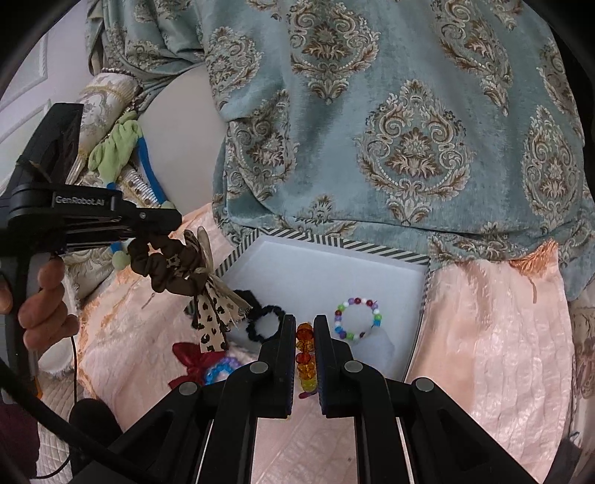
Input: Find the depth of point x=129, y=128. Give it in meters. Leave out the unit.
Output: 0.594
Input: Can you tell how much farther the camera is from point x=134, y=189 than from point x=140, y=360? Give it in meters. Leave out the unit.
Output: 0.389
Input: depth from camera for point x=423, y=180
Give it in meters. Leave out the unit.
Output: 0.337
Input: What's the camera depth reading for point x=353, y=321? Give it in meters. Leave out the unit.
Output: 0.300
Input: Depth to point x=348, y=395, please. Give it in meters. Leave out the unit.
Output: 0.068
